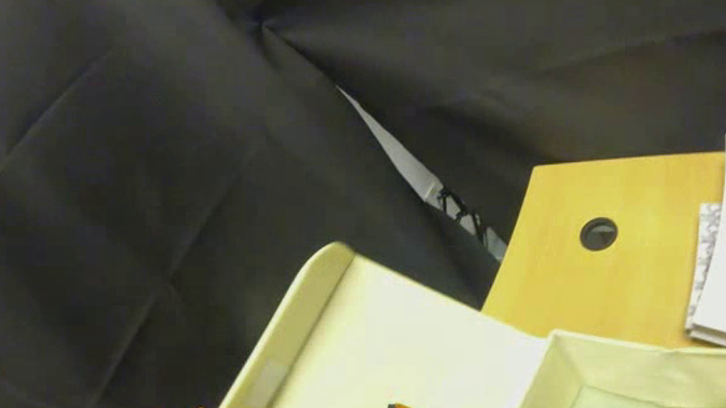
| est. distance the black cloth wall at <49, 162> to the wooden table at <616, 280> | 84.5cm |
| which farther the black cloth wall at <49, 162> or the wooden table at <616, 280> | the black cloth wall |
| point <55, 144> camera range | 52.1cm |
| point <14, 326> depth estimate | 43.9cm |
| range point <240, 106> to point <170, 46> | 18.7cm |
